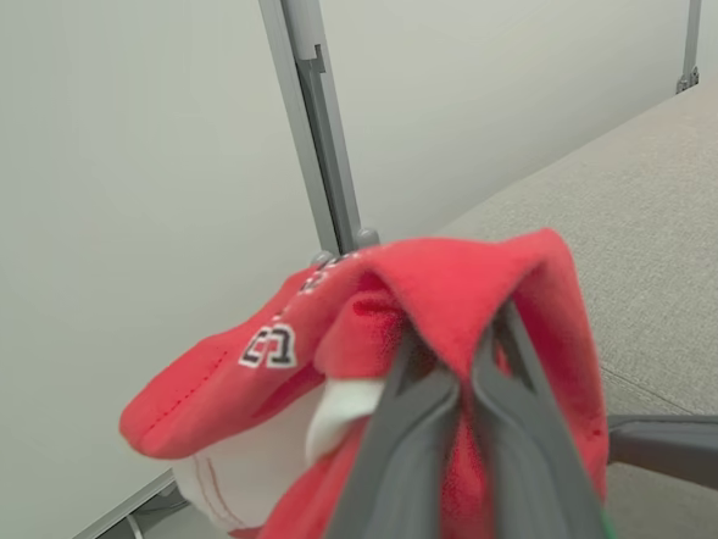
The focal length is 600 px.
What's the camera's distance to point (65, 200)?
0.617 m

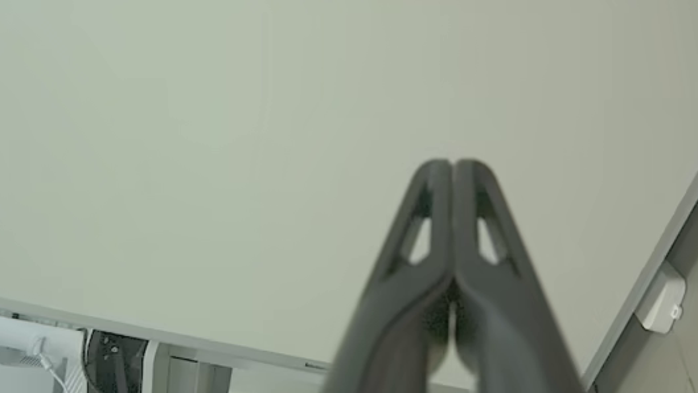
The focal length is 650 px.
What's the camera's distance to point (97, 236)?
0.932 m

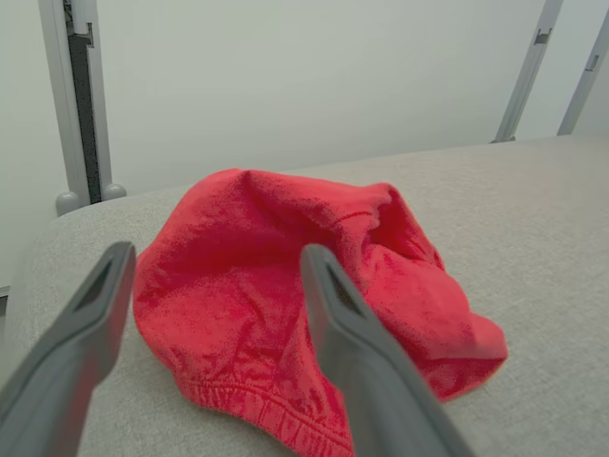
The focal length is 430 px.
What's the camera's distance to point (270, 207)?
0.198 m

